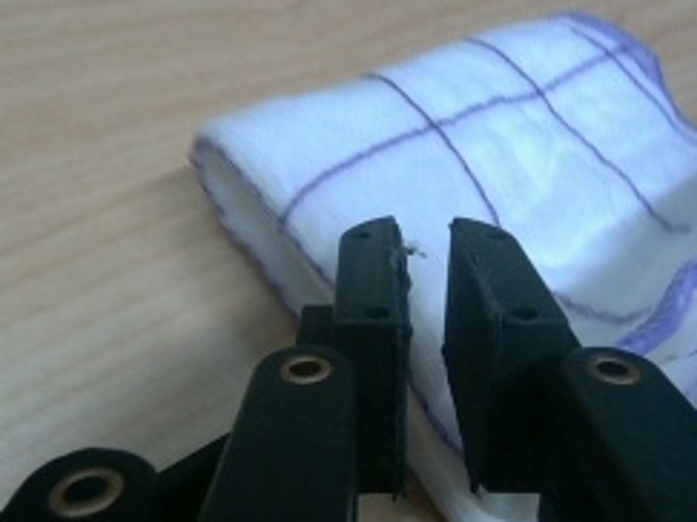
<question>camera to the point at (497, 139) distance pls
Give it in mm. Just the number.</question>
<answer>157</answer>
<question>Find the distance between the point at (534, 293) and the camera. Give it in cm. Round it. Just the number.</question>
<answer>8</answer>
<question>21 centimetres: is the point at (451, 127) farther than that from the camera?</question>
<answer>nope</answer>
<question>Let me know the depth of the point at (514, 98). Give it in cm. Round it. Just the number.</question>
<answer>16</answer>
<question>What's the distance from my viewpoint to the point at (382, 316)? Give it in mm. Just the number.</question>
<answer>78</answer>
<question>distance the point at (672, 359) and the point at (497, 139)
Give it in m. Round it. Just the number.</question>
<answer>0.07</answer>
